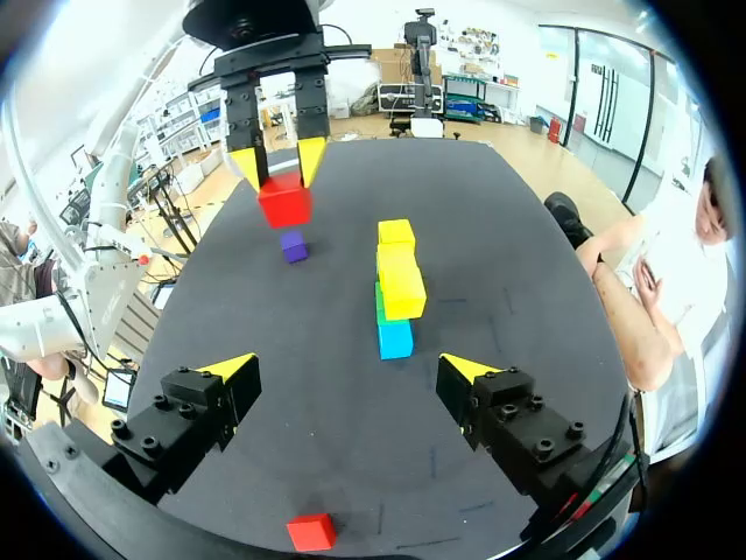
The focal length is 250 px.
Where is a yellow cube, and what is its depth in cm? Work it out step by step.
Pixel: (392, 230)
Edges: (378, 234), (413, 234)
Size in the image = 413 - 378 = 35 px
Real size ≈ 3.2 cm
Depth = focal length · real size / size in the image = 250 · 3.2 / 35 = 22.9 cm
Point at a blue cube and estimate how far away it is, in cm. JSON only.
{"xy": [394, 333], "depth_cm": 22.1}
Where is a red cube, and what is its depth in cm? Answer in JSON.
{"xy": [283, 197], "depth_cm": 16.0}
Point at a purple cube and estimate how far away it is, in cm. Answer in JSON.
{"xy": [294, 247], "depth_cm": 32.2}
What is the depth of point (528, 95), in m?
2.891
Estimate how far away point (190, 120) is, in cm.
326.2
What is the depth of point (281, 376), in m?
0.232
